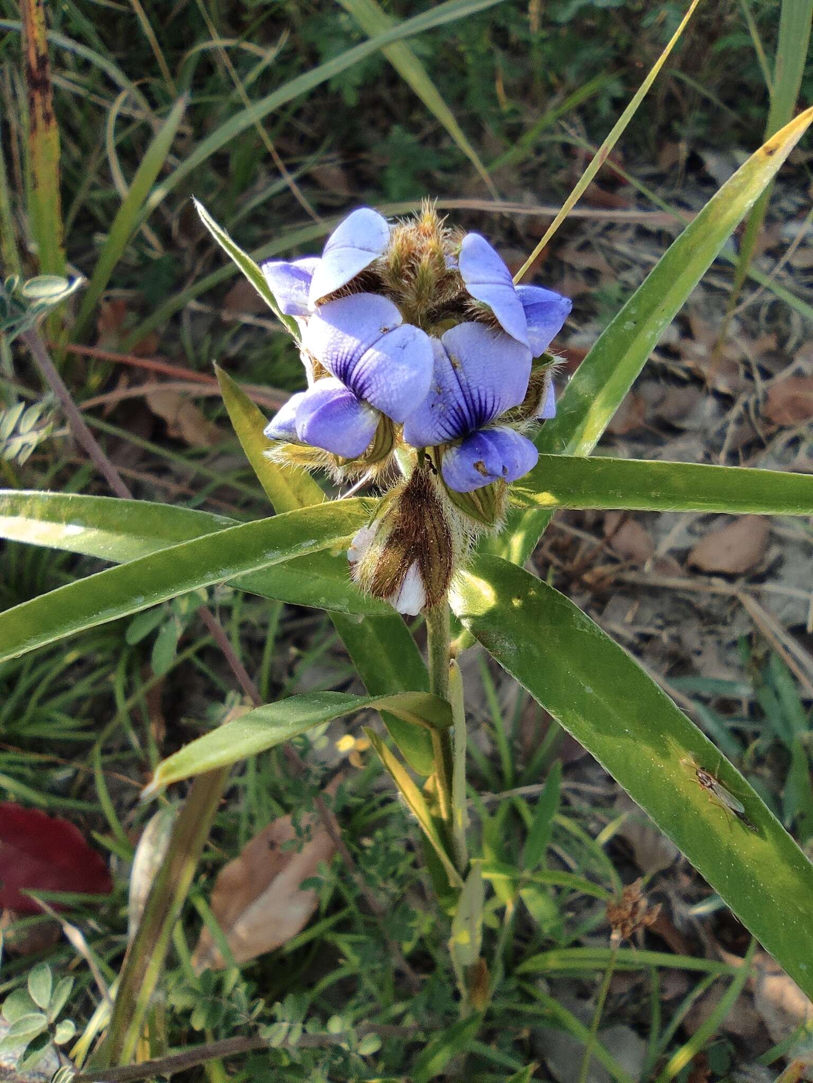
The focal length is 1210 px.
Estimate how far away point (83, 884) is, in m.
0.20
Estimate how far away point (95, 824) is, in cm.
21.7
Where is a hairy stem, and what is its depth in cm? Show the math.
Location: (441, 689)
Opposite edges: (437, 606), (450, 841)
Apparent size = √((450 − 437)² + (841 − 606)²) = 235 px
Actual size ≈ 2.7 cm
Distance = focal length × actual size ÷ apparent size = 1210 × 2.7 ÷ 235 = 13.9 cm
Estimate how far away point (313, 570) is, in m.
0.14
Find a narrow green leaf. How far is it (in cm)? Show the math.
Location: (368, 636)
Opposite edges: (218, 369), (433, 769)
Apparent size = √((433 − 218)² + (769 − 369)²) = 454 px
Actual size ≈ 5.9 cm
Distance = focal length × actual size ÷ apparent size = 1210 × 5.9 ÷ 454 = 15.7 cm
